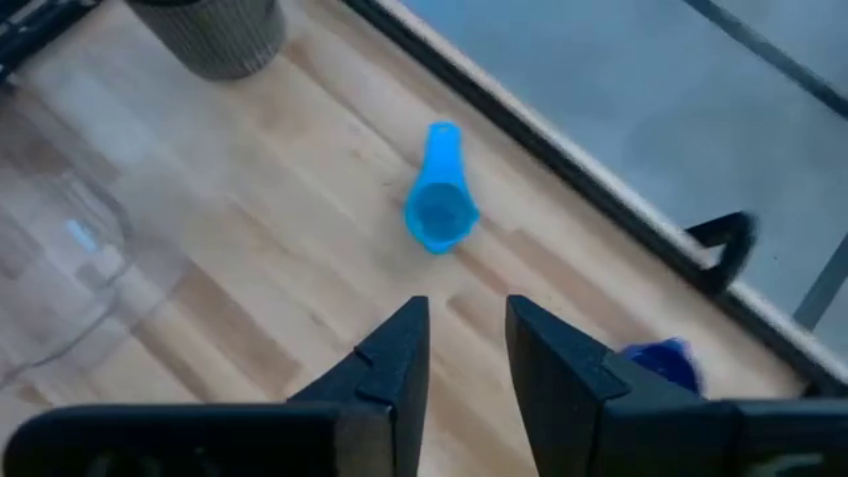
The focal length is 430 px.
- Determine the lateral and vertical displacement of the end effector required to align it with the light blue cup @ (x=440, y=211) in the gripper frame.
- 0.1 in left, then 2.7 in down
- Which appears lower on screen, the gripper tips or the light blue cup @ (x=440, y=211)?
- the gripper tips
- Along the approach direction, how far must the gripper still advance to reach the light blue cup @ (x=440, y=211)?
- 12.5 in
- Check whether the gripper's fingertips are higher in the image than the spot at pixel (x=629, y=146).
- no
